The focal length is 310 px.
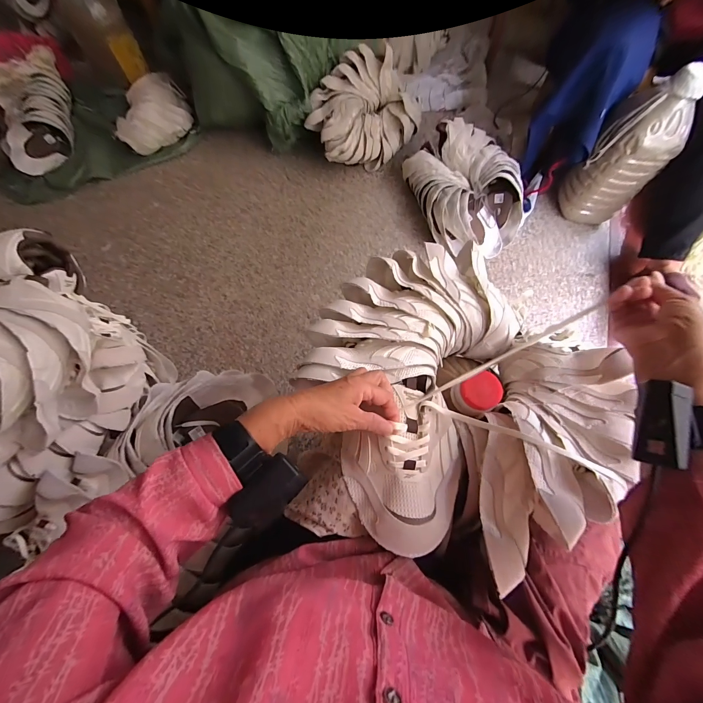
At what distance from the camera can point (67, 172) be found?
3.724ft

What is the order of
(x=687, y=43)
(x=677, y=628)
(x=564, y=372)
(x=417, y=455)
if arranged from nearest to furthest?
(x=677, y=628) < (x=417, y=455) < (x=564, y=372) < (x=687, y=43)

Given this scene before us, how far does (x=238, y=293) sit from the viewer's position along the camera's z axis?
97.7 cm

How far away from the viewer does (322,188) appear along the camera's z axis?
1.149 meters

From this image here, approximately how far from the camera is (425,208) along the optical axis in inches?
40.27

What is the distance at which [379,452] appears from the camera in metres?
0.390

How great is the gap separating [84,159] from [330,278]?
3.399 feet

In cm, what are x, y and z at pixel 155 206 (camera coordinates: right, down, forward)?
(-68.4, -50.5, 109.9)

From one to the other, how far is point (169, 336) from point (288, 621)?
0.877m

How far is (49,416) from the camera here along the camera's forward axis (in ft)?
1.555

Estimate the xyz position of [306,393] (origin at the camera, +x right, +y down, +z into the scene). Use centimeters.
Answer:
(-4.9, 4.5, 33.9)

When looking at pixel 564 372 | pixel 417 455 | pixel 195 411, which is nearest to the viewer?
pixel 417 455

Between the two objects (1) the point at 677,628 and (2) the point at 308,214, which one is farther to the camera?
(2) the point at 308,214

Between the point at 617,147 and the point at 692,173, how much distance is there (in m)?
0.198

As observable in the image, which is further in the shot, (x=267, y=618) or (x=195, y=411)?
(x=195, y=411)

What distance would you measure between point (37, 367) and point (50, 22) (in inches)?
75.14

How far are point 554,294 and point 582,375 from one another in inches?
26.69

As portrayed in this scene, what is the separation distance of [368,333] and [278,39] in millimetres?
1044

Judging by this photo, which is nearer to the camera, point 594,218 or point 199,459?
point 199,459

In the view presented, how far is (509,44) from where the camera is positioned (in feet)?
4.942

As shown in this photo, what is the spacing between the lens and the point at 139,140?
112.5cm

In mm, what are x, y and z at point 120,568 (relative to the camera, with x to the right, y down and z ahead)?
(-167, 157, 228)

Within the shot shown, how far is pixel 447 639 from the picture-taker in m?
0.275
